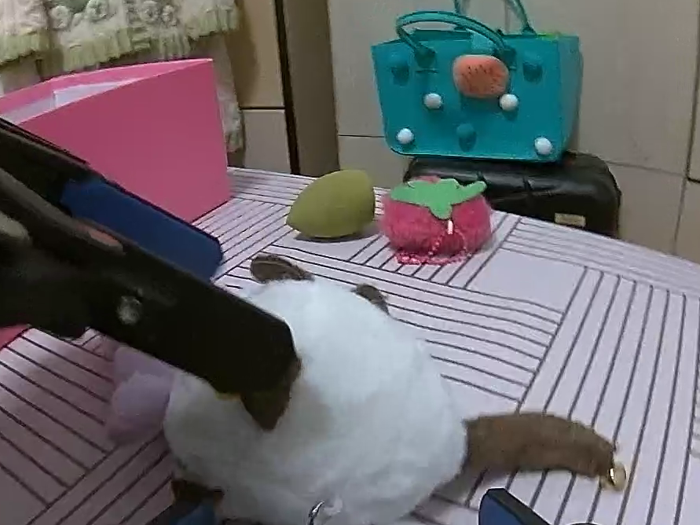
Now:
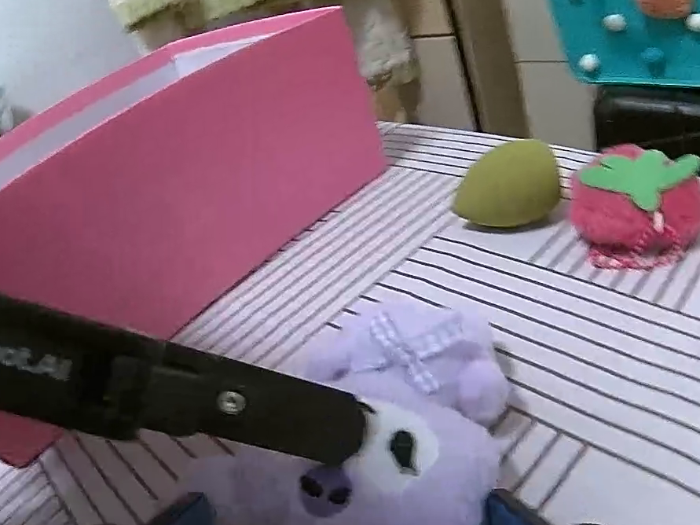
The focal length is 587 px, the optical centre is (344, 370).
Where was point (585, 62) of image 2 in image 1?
[402, 135]
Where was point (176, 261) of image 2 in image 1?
hidden
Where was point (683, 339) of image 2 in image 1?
[468, 304]
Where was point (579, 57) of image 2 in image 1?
[396, 131]
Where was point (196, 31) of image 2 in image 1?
[50, 81]
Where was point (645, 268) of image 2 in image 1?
[439, 264]
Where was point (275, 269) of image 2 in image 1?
hidden
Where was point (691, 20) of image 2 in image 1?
[504, 99]
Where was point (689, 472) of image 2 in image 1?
[476, 377]
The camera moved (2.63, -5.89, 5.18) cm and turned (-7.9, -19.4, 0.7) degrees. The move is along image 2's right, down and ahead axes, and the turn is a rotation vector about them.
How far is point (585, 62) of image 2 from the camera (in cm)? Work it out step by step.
Same point in image 1: (402, 135)
Lens distortion: too large to triangulate
Depth ≈ 69.0 cm
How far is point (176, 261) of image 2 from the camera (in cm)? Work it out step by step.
Same point in image 1: hidden, so can't triangulate
Depth ≈ 26.3 cm
